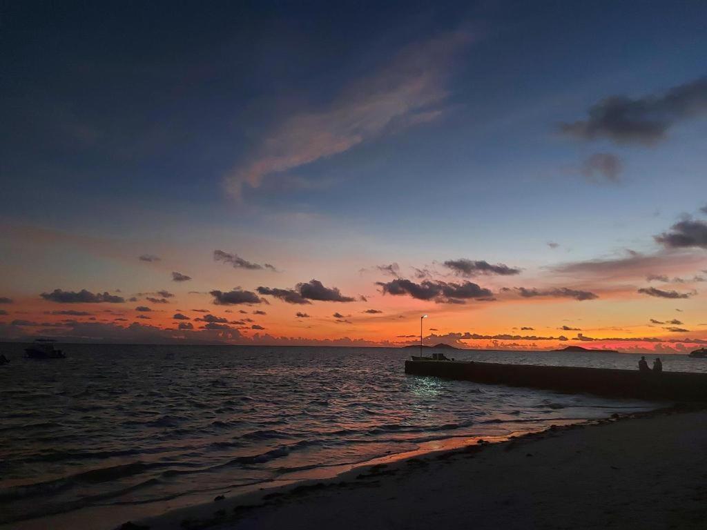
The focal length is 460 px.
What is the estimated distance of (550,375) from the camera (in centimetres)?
5481

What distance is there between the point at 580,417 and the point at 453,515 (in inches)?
926

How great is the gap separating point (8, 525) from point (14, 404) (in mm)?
28208

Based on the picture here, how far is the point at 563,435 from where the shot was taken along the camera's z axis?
18.9 metres

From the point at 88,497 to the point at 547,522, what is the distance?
12.1m

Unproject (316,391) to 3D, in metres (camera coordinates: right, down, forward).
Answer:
(-3.78, 12.96, 46.69)

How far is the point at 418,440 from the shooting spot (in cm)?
2127

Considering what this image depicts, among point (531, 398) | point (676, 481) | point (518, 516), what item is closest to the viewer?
point (518, 516)

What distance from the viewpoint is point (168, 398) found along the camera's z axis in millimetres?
37812

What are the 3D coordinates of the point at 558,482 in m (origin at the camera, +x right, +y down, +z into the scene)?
(5.06, 5.35, 11.23)

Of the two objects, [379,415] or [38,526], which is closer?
[38,526]

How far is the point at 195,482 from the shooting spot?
46.3ft

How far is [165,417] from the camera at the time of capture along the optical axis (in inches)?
1057

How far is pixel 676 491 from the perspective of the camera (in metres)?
9.48

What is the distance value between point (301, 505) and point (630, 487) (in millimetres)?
7389

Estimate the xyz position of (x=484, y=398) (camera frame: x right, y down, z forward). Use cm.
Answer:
(1195, 1220, 4169)

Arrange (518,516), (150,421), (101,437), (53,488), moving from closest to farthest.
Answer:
(518,516), (53,488), (101,437), (150,421)

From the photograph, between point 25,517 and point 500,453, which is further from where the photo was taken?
point 500,453

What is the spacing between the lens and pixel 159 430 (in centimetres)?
2319

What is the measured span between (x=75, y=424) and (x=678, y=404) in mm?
41130

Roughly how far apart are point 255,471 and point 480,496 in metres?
8.17

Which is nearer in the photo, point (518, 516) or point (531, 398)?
point (518, 516)

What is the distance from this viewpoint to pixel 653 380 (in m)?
41.3
